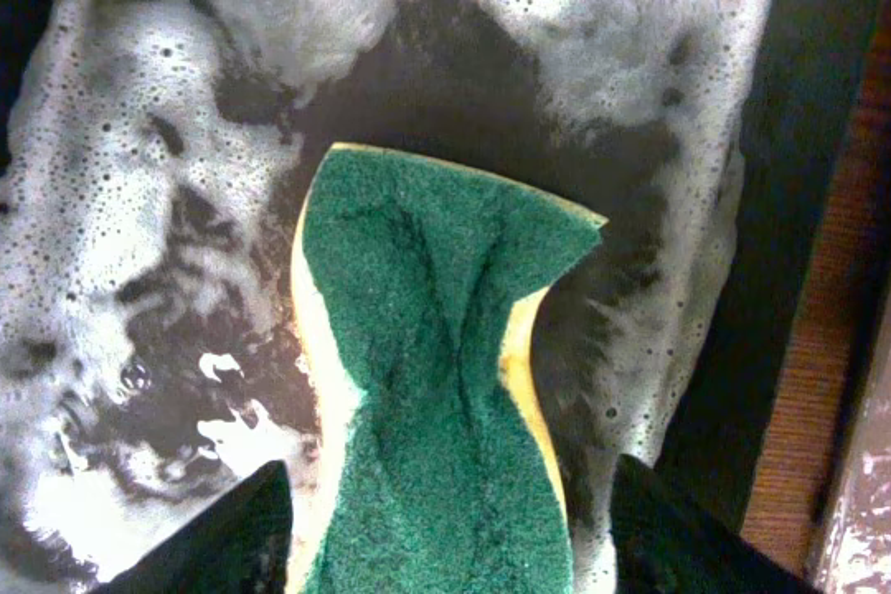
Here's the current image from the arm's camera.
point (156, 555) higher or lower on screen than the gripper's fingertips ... lower
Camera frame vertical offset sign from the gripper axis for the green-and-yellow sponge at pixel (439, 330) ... up
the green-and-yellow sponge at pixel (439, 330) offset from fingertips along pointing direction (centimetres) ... 2.6
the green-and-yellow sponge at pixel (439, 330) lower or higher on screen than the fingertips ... higher
